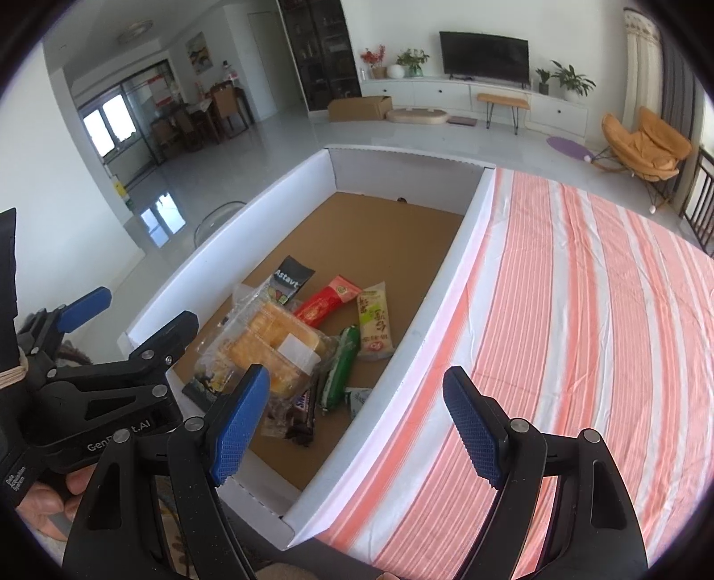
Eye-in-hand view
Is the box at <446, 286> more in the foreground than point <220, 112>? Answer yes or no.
yes

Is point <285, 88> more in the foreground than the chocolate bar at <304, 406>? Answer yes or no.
no

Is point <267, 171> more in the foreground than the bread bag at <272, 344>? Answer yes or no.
no

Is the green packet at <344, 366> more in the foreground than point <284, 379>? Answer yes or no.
no

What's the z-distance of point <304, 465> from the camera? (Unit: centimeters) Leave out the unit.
22.4

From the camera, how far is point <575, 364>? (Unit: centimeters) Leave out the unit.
22.4

